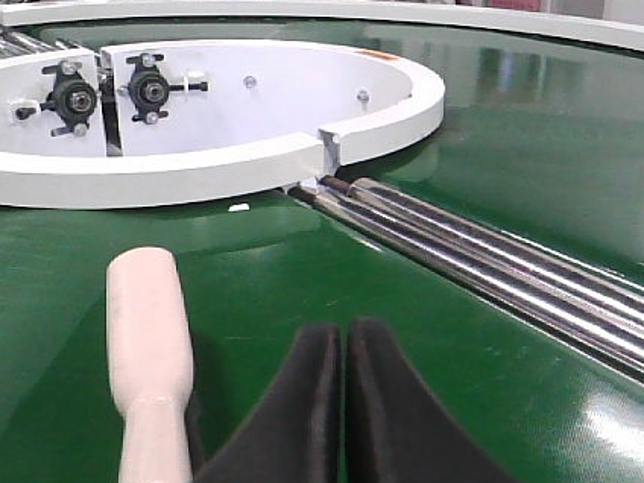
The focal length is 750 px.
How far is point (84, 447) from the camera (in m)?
0.368
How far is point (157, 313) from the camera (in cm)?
37.5
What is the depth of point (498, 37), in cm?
145.1
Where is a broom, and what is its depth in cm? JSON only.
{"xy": [148, 366], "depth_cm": 32.9}
